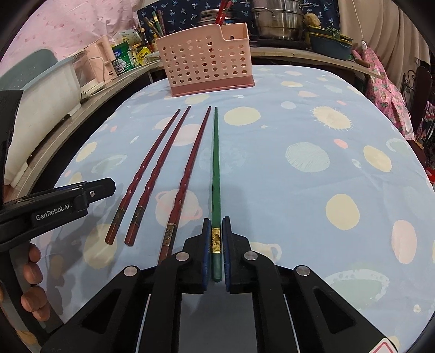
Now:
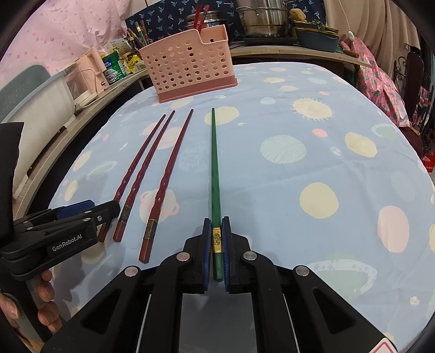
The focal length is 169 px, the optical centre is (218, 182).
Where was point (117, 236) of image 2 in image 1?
[129, 239]
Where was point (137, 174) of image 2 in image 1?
[151, 172]
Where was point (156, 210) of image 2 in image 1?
[176, 214]
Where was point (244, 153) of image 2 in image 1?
[269, 157]
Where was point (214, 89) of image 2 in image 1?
[231, 87]
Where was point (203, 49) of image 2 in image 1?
[223, 46]
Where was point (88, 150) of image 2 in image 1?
[94, 140]
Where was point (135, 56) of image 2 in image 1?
[145, 48]
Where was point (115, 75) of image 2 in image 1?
[123, 65]
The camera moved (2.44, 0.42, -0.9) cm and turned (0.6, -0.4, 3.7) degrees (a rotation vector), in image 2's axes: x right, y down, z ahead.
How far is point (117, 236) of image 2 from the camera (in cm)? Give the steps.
Same point in image 1: (129, 239)
Lens distortion: too large to triangulate
Depth ≈ 13.8 cm
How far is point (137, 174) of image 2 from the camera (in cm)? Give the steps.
Same point in image 1: (151, 172)
Lens distortion: too large to triangulate
Depth ≈ 19.3 cm
